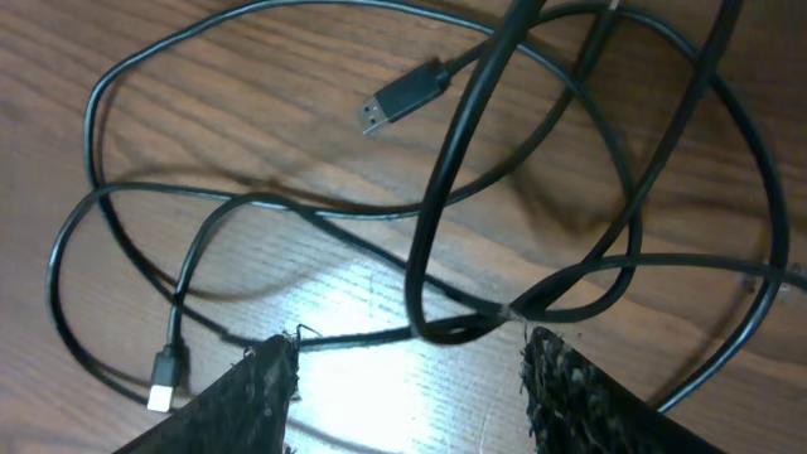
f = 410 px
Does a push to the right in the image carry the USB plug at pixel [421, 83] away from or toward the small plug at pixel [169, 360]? Away from.
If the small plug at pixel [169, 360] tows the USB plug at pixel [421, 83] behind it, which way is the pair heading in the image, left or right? Left.
